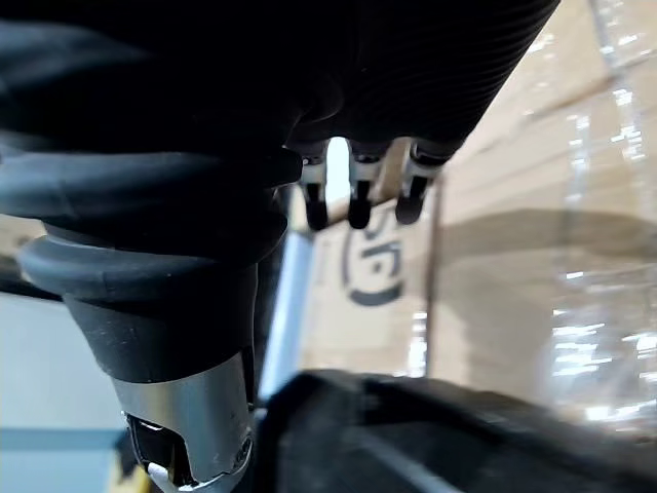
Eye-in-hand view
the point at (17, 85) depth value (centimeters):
3.6
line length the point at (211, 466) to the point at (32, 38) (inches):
3.5
